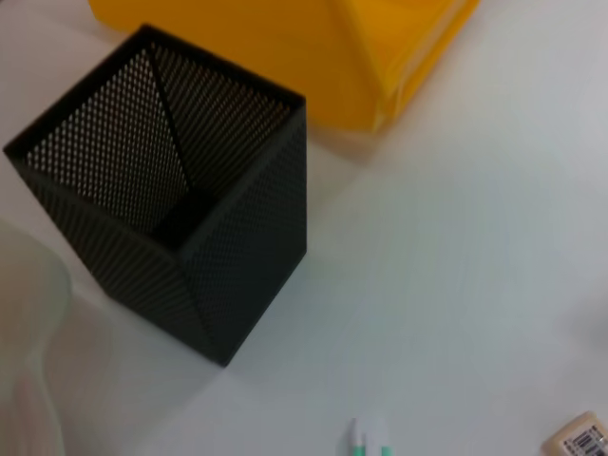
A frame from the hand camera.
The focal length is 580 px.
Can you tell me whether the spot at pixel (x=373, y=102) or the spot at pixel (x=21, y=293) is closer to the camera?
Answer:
the spot at pixel (x=21, y=293)
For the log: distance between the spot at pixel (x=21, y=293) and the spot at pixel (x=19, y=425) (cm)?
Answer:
5 centimeters
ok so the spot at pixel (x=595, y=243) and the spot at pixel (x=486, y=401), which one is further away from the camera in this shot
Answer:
the spot at pixel (x=595, y=243)
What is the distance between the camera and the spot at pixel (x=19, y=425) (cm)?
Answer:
22 centimeters
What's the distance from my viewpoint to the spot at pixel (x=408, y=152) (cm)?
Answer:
32 centimeters
